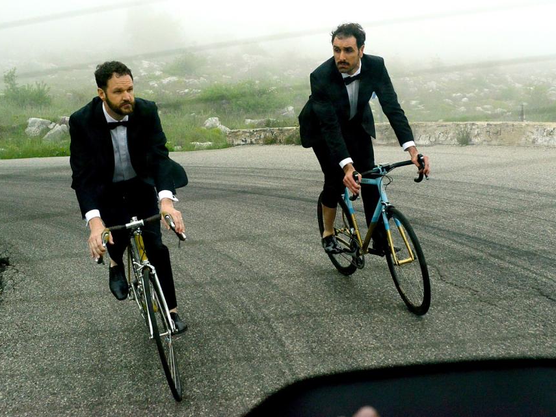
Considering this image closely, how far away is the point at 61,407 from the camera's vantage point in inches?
130

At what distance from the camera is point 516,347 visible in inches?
136

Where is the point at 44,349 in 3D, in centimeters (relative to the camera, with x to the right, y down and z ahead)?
(-159, 96, 413)

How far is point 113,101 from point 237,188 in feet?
21.1

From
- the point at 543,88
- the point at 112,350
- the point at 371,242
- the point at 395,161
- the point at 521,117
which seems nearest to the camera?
the point at 112,350

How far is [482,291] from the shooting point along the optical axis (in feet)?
14.5

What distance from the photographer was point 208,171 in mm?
12130

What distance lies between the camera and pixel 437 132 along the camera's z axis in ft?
44.4

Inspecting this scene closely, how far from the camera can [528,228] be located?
599 cm

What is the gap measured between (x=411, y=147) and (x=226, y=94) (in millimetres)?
30368

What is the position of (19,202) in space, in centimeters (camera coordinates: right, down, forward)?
(-423, -10, 991)

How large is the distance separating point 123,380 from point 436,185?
20.2 feet

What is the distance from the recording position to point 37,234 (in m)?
7.62

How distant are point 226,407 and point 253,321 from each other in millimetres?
1146

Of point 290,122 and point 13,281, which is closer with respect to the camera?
point 13,281

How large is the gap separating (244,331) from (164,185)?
1.15m

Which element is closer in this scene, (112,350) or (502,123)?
(112,350)

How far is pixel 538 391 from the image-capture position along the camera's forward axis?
1179 mm

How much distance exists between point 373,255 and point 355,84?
186 centimetres

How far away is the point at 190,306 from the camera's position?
15.5 ft

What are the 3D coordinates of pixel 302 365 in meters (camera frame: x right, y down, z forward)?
(0.14, 0.92, 3.51)

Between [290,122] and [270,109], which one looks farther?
[270,109]

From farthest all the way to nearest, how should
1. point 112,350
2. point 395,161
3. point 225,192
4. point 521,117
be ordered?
point 521,117
point 395,161
point 225,192
point 112,350
